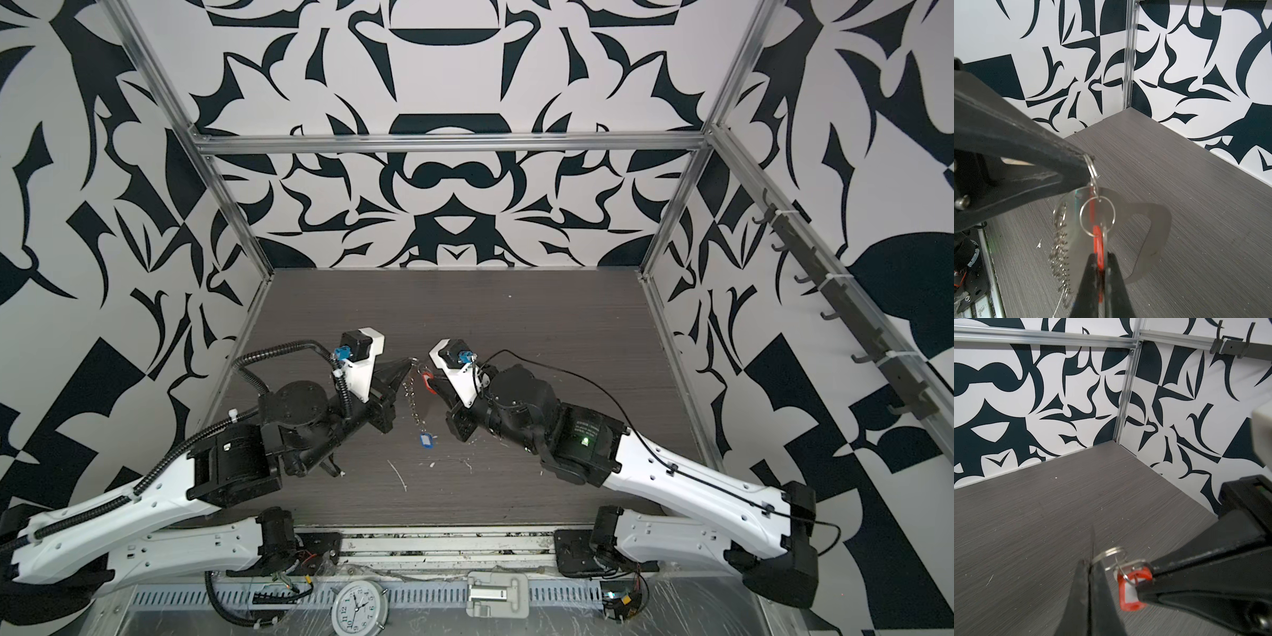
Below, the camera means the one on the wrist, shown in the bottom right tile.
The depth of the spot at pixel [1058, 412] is 26.9 inches.
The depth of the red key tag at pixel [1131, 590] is 4.7 inches.
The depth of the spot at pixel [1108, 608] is 2.5 inches.
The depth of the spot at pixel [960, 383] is 16.7 inches.
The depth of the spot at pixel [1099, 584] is 3.0 inches.
